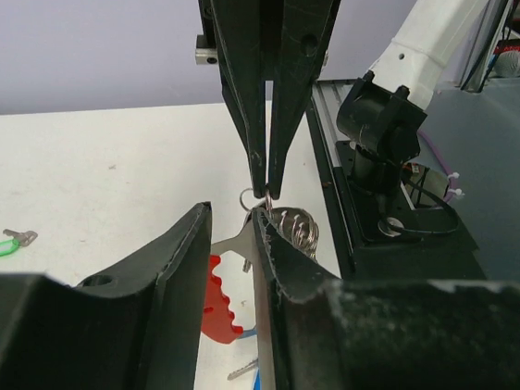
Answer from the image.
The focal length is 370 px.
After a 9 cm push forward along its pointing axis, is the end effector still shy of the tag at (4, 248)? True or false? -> True.
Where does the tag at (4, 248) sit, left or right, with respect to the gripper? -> Left.
